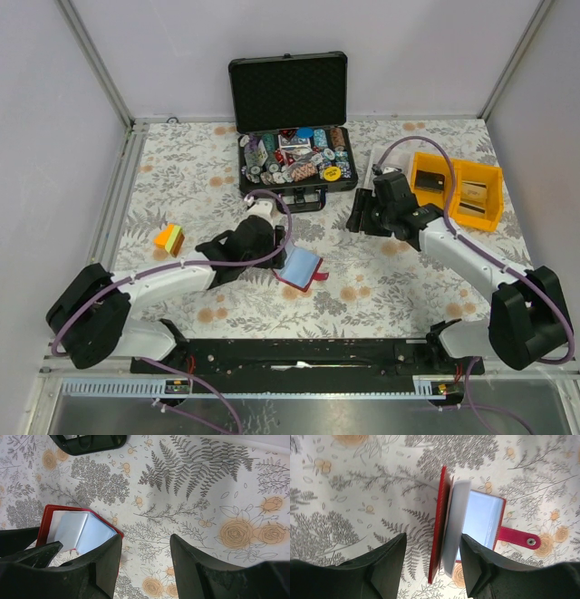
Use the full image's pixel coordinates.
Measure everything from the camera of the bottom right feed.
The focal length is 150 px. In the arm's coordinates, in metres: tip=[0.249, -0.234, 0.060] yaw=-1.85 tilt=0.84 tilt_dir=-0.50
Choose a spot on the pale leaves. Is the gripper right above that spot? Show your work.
Pale leaves: pixel (457, 527)
Where the gripper would land: (433, 536)
Offset right in the image: about 0.019 m
Offset up in the image: about 0.012 m
Image right, in the arm's axes = (cos(yaw), sin(yaw)) = (cos(-1.85), sin(-1.85)) = (-0.276, -0.961)
Image up, in the arm's axes = (-sin(yaw), cos(yaw)) = (0.961, -0.276)
Move = offset right * image right + offset up * image up = 0.019 * (-0.276, -0.961) + 0.012 * (0.961, -0.276) = (0.006, -0.022) m
Goal = tip + move = (0.249, -0.234) + (0.006, -0.022) = (0.255, -0.256) m
Length of the move = sqrt(0.006^2 + (-0.022)^2) = 0.023 m
Lined up (within 0.02 m)? 0.023 >= 0.02, so no
